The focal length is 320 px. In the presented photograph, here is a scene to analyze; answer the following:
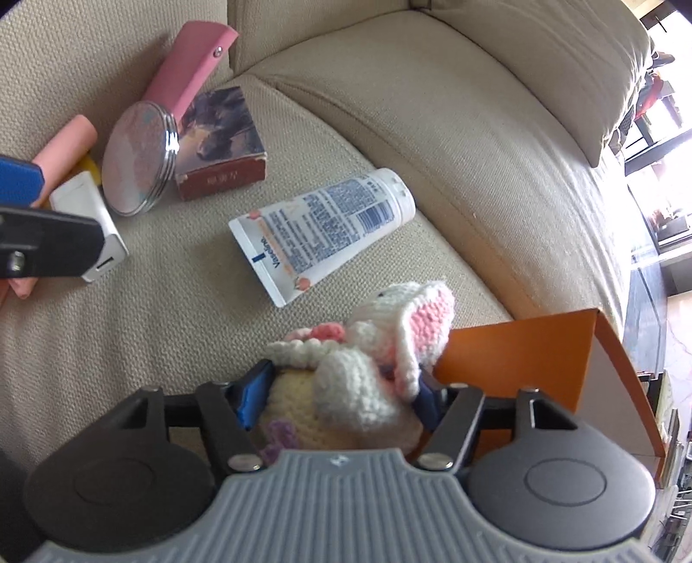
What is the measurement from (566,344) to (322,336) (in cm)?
10.9

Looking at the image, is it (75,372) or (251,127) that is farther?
(251,127)

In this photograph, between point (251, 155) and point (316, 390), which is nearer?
point (316, 390)

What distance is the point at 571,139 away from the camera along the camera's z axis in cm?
38.7

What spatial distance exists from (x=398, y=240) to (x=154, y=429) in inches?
8.07

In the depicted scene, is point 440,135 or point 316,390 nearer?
point 316,390

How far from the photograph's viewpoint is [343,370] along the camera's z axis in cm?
10.9

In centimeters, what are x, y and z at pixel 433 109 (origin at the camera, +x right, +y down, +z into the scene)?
(9.0, -18.1, 27.8)

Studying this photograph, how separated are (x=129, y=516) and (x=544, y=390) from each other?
5.73 inches

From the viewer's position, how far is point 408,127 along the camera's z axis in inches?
10.23

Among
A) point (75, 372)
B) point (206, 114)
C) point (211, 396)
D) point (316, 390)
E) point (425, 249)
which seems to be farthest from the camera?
point (425, 249)

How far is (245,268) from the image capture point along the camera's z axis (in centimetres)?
18.8

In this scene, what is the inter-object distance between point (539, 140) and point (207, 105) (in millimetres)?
390

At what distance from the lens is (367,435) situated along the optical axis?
106mm

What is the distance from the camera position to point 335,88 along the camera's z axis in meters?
0.252

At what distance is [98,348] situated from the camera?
0.149 m

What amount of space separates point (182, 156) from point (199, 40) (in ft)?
0.275

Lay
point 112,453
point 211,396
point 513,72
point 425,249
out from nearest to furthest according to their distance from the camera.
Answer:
1. point 112,453
2. point 211,396
3. point 425,249
4. point 513,72

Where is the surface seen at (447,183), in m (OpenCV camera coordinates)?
(0.090, -0.093, 0.260)

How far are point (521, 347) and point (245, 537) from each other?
0.149 meters

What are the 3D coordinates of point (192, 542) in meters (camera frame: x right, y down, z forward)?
(-0.022, 0.037, 0.034)

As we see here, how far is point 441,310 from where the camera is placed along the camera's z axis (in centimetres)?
13.9

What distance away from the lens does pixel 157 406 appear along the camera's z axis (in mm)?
73
